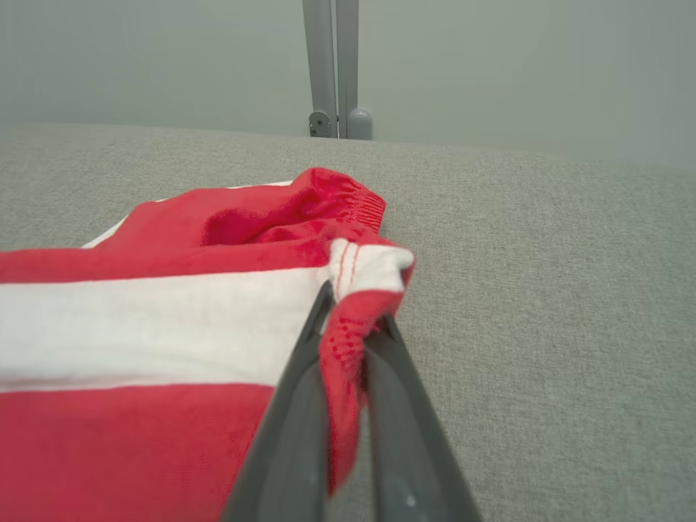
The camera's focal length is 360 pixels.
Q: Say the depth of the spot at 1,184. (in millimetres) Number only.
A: 266
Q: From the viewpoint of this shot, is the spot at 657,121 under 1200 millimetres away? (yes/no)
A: yes
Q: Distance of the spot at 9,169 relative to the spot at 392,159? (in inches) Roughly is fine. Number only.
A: 13
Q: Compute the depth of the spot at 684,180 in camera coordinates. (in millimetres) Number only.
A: 287
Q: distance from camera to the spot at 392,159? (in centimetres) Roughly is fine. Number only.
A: 29
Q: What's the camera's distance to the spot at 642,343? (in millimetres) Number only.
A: 185
